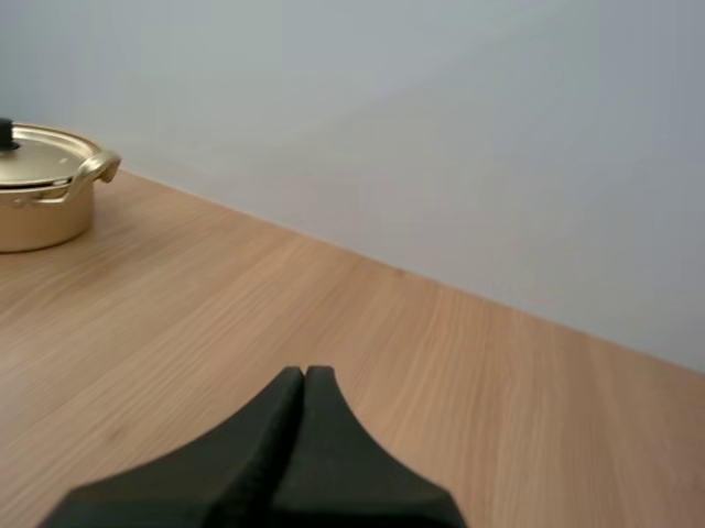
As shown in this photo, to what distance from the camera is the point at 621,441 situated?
13.18 inches

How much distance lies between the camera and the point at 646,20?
13.43 inches

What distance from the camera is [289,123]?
0.485 metres

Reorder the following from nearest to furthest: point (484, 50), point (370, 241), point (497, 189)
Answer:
1. point (484, 50)
2. point (497, 189)
3. point (370, 241)

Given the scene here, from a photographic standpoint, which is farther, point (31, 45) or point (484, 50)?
point (31, 45)

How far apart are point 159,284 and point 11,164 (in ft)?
0.523

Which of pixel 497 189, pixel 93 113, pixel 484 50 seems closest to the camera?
pixel 484 50

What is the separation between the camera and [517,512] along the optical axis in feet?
0.865

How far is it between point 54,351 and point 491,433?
31.9cm

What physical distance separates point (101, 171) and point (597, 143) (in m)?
0.455

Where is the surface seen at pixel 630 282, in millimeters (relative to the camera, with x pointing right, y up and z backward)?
(278, -14, -427)

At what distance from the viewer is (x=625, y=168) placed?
0.388 metres

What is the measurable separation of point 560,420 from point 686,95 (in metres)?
0.289

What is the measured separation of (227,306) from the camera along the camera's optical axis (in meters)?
0.382

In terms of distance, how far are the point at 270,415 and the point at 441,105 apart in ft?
1.311

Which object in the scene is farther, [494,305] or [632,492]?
[494,305]

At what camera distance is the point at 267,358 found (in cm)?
33.6

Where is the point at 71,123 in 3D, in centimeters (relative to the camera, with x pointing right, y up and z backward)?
(-40.4, 20.6, -60.0)

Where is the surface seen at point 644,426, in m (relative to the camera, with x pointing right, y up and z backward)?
(0.244, -0.133, -0.355)

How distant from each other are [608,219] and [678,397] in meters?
0.181

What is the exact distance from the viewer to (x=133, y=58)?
0.520 m

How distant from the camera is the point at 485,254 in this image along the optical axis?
0.469m
